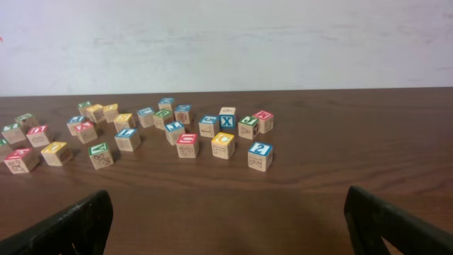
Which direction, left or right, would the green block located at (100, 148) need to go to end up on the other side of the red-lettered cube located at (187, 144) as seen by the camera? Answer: Right
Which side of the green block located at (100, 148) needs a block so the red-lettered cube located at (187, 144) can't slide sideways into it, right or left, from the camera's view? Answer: Right
